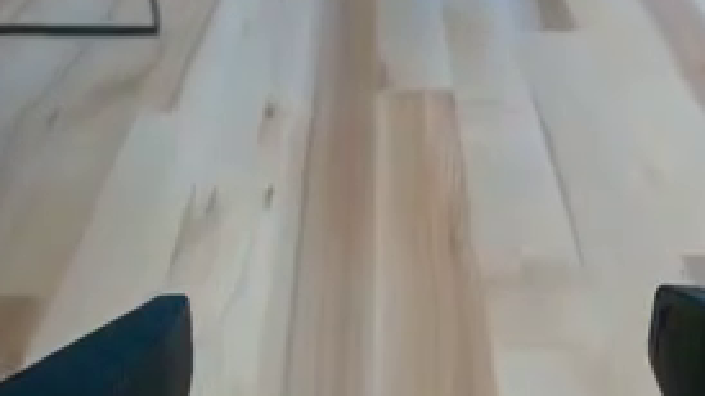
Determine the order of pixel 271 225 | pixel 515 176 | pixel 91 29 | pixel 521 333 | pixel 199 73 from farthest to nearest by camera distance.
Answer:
pixel 91 29 > pixel 199 73 > pixel 515 176 > pixel 271 225 > pixel 521 333

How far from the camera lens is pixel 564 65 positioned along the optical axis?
20.07 inches

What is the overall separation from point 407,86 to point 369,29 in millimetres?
78

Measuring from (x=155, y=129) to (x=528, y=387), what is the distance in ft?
0.81

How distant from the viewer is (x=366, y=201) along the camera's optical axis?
0.40 meters

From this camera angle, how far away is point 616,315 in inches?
13.14

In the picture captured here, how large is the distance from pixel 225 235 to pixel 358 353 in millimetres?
94

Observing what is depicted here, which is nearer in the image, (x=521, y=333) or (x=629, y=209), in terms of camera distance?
(x=521, y=333)

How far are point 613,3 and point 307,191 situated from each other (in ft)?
1.00

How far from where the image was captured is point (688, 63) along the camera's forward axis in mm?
512

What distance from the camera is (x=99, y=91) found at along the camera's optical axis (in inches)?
19.10

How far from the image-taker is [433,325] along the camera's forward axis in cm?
33.0

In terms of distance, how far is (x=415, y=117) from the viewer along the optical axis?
45.9 centimetres

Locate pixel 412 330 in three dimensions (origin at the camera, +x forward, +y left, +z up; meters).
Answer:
(0.327, -0.023, -0.052)

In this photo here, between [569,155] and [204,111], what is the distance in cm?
19.9

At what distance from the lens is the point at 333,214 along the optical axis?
0.39 meters

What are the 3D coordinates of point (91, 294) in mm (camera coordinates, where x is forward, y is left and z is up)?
(344, 108, -40)

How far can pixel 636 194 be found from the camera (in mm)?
399

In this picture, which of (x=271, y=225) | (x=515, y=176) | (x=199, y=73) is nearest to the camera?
(x=271, y=225)

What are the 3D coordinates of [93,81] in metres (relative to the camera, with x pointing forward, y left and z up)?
(0.494, 0.155, 0.070)

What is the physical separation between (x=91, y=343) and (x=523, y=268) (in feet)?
0.94
